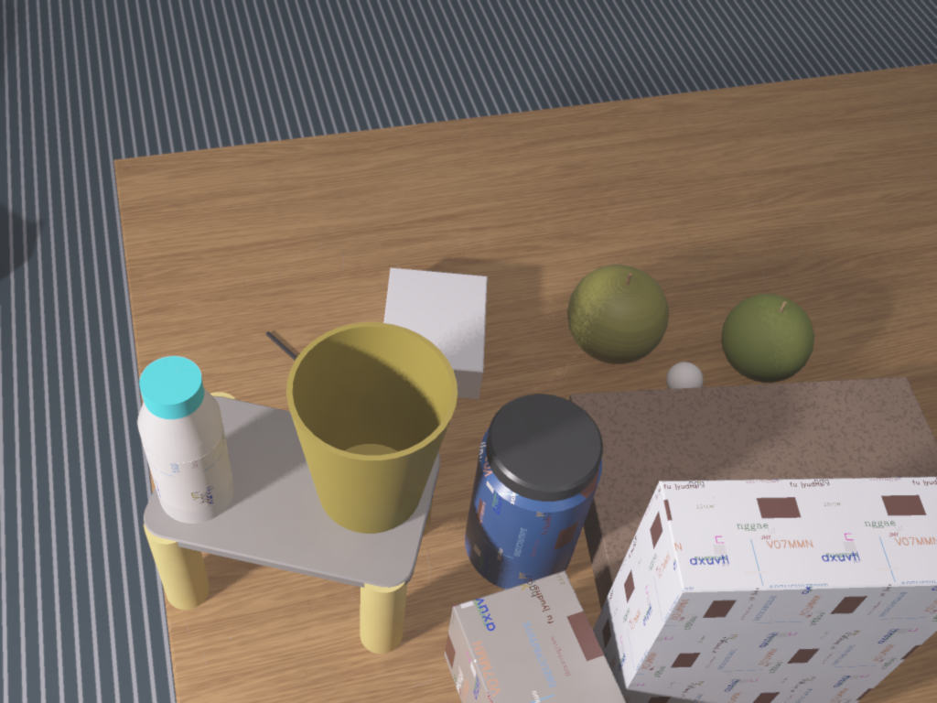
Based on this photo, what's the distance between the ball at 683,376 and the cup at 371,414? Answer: Roughly 26.9 cm.
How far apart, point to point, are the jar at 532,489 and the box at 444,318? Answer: Roughly 22.4 cm.
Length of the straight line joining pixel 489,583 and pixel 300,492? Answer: Roughly 15.0 cm.
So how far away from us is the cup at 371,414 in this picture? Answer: Roughly 60.9 cm.
